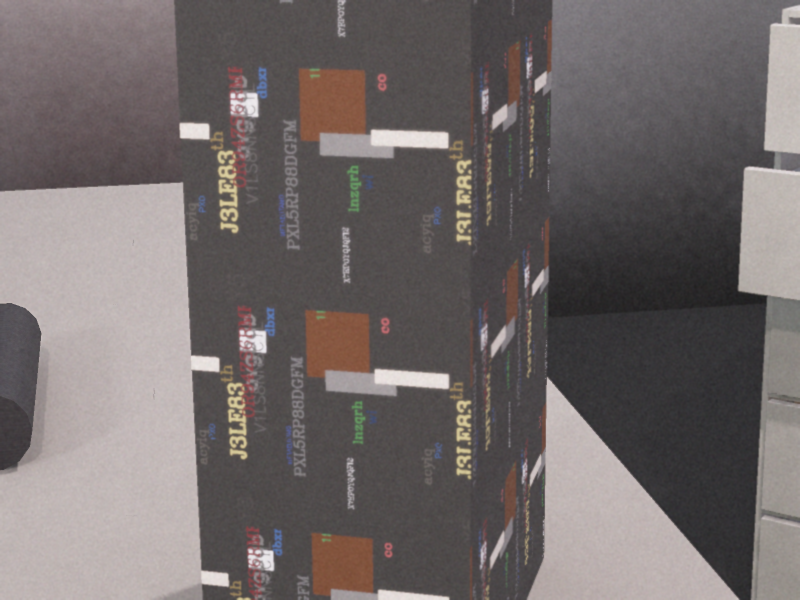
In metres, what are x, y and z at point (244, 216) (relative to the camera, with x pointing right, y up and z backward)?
(-0.034, 0.018, -0.358)

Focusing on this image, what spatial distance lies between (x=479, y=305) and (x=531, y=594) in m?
0.12

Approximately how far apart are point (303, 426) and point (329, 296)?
0.03 metres

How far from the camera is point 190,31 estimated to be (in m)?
0.35

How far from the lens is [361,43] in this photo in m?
0.34

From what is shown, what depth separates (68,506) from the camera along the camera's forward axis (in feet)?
1.69

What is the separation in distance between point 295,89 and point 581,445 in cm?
24.6

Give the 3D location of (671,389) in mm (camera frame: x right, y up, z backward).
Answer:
(500, -165, -3030)

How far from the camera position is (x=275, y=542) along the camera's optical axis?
0.38 m

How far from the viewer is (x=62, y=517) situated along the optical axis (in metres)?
0.51

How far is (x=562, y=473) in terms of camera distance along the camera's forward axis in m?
0.54

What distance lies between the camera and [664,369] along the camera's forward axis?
3142mm

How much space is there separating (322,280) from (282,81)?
4.4 cm

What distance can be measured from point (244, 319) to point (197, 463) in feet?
0.12

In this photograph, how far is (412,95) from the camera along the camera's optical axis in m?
0.34

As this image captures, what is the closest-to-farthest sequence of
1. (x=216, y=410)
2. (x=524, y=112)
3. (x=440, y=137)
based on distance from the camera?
(x=440, y=137) < (x=216, y=410) < (x=524, y=112)

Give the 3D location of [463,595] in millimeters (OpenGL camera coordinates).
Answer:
(14, -66, -370)

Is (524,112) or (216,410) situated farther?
(524,112)

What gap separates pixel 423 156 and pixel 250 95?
0.130 feet

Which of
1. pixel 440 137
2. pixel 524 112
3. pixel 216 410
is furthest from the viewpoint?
pixel 524 112

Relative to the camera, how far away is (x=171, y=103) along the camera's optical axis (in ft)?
10.54

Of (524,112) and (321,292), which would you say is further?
(524,112)
